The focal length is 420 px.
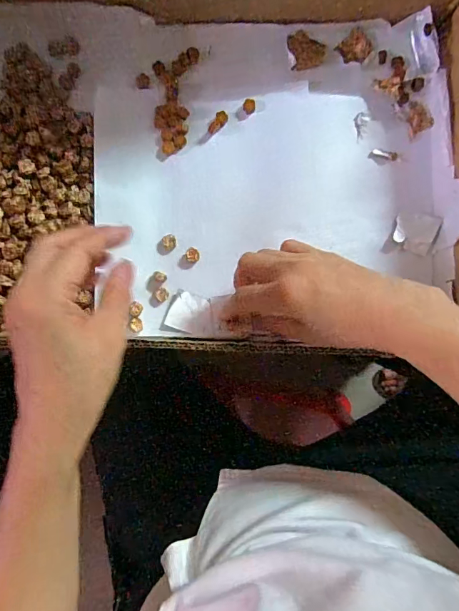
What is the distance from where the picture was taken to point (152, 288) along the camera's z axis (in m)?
0.37

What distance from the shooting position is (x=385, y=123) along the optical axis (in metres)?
0.39

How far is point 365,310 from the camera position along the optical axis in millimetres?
287

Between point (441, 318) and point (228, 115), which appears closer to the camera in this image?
point (441, 318)

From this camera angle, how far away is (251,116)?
1.272 feet

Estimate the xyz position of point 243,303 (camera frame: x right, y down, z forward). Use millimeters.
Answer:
(9, -1, 329)

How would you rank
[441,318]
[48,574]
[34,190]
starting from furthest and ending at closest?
[34,190]
[441,318]
[48,574]

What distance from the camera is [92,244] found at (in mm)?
253

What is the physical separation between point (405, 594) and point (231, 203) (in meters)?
0.31

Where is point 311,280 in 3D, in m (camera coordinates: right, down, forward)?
(0.055, -0.016, 0.292)

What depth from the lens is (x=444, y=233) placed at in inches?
14.95

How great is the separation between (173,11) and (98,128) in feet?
0.38

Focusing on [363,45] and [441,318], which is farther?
[363,45]

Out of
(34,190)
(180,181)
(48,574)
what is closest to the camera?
(48,574)

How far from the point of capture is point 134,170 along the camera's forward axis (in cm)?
37.2

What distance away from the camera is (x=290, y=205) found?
0.39 meters

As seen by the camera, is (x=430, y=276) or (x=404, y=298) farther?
(x=430, y=276)

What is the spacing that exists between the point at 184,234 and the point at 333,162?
14.8 cm

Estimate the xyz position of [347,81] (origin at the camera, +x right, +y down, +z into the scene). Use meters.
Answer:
(0.102, -0.196, 0.391)

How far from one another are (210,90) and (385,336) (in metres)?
0.26

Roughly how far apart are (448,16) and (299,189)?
0.17 metres

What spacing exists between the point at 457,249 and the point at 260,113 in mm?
205

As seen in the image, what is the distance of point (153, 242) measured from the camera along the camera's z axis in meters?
0.37
